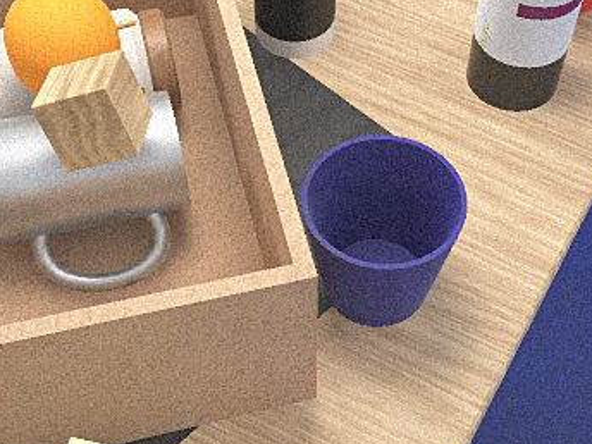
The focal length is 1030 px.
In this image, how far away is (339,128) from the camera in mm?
646

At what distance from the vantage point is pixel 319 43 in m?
0.677

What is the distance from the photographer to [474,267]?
1.922 ft

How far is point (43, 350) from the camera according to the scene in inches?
17.20

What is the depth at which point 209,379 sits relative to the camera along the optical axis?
0.494m

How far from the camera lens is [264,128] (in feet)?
1.607

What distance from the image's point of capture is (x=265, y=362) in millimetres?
494
